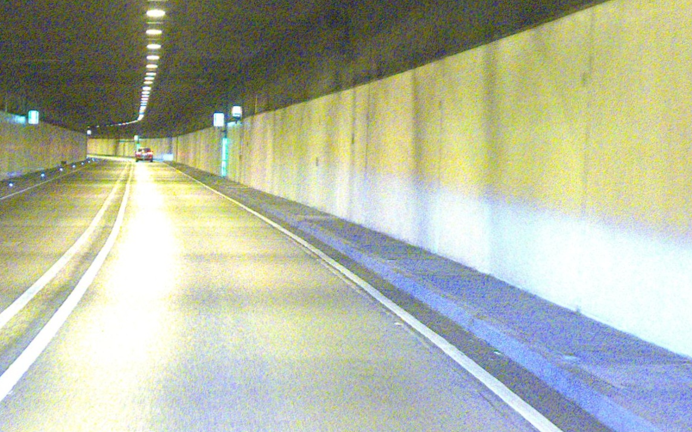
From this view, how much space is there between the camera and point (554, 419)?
11838mm

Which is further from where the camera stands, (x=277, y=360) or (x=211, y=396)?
(x=277, y=360)

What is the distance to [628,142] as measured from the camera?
1673cm

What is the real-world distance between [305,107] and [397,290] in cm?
3712

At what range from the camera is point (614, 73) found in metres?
17.4

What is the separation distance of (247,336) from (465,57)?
11.4m

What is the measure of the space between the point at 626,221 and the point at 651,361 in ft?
9.69

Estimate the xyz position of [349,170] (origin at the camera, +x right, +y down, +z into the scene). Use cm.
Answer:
(6, -98, 4475)

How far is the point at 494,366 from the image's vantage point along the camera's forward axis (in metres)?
14.7

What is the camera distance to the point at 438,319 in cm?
1850

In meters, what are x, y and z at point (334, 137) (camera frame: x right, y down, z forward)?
(-0.27, -1.84, 48.69)

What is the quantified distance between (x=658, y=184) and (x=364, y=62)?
2676cm

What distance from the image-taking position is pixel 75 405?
12.1 meters

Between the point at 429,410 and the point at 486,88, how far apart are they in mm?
13344

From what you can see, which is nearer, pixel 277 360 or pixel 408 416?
pixel 408 416

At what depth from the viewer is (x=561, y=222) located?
1968 centimetres

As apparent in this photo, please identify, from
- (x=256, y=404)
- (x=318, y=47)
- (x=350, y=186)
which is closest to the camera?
(x=256, y=404)

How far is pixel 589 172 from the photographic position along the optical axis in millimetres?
18468

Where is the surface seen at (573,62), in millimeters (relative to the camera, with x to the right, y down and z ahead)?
(2139, -1431, 19440)

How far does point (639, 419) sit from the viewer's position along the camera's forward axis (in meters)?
11.1

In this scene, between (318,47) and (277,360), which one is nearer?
(277,360)

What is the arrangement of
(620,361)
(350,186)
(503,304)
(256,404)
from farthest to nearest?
1. (350,186)
2. (503,304)
3. (620,361)
4. (256,404)

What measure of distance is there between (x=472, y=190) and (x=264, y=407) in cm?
1412
